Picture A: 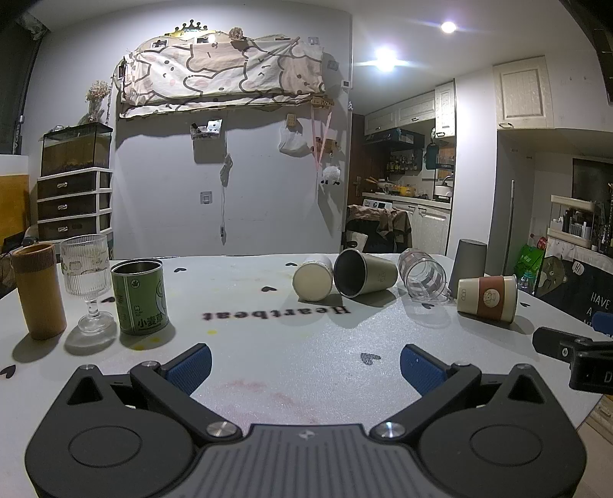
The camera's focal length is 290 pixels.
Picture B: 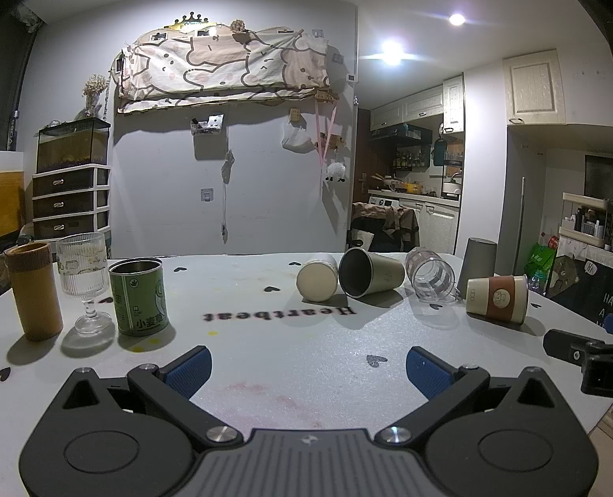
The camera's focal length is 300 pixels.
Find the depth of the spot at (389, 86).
234.4 centimetres
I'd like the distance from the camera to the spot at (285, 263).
64.7 centimetres
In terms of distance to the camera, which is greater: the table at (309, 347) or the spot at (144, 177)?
the spot at (144, 177)
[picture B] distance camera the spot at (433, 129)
265.0 centimetres
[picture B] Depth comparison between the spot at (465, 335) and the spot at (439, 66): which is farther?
the spot at (439, 66)
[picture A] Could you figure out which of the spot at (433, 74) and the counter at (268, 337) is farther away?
the spot at (433, 74)
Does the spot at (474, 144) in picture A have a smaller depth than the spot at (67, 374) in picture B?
no
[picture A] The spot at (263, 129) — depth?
111.2 centimetres
